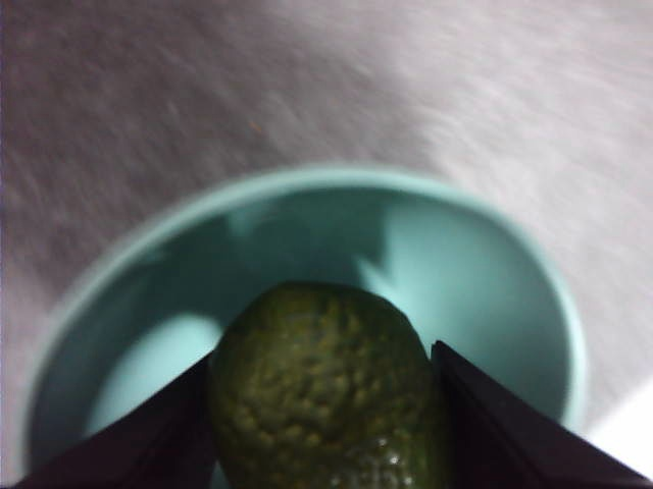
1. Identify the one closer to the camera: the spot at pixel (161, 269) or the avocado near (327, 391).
Closer: the avocado near (327, 391)
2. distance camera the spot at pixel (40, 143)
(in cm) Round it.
Somewhere near 13 centimetres.
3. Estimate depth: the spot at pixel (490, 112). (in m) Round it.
0.15 metres.
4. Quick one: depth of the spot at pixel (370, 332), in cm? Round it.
It's 9 centimetres away.
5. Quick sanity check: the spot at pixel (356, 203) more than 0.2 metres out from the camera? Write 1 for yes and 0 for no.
0
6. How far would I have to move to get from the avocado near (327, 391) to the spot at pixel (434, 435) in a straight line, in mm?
About 22 millimetres, straight-line.
